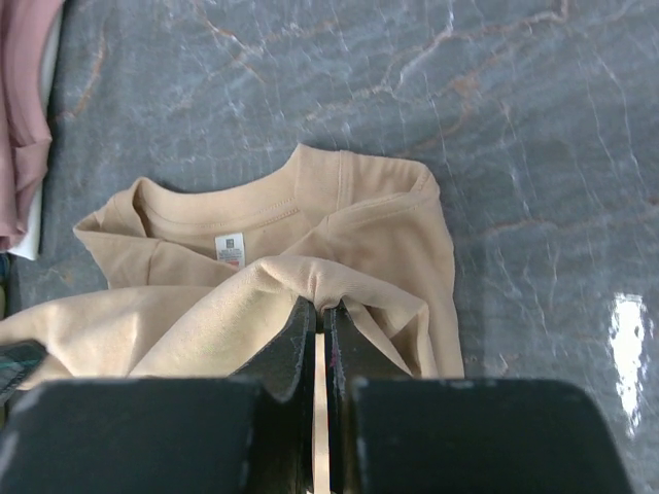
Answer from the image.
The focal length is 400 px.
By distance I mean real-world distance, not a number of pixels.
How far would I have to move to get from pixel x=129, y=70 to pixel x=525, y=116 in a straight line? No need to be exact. 29 cm
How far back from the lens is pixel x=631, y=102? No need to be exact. 16 cm
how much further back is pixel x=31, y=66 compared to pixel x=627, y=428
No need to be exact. 16 cm
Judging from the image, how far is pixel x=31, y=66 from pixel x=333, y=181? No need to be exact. 30 cm
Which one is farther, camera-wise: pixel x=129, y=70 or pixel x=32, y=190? Pixel x=32, y=190
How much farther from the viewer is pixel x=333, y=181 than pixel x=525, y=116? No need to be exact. 4 cm
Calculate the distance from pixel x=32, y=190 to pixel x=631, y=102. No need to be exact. 45 cm
